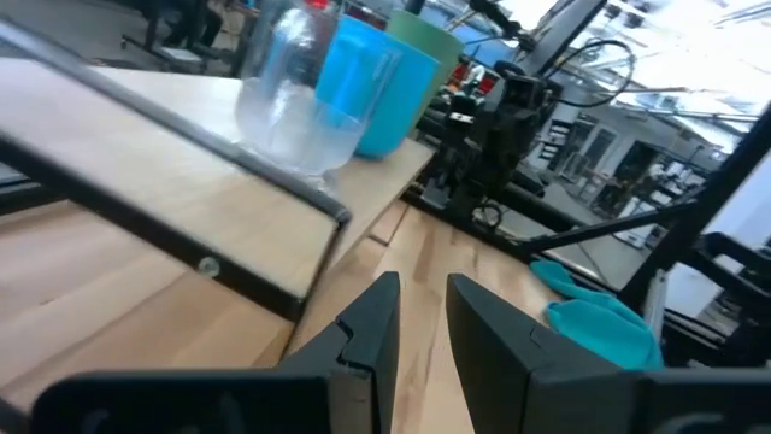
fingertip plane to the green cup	12.7 inches.
